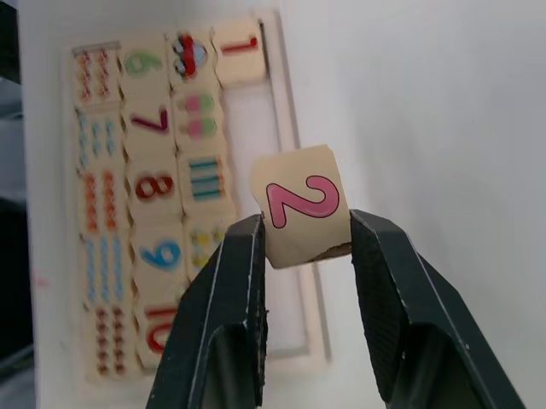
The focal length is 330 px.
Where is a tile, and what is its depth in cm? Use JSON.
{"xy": [296, 187], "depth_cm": 10.0}
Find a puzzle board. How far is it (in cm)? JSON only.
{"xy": [173, 111], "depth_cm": 18.3}
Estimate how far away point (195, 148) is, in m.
0.18
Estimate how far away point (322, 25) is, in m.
0.19
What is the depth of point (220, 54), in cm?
18.4
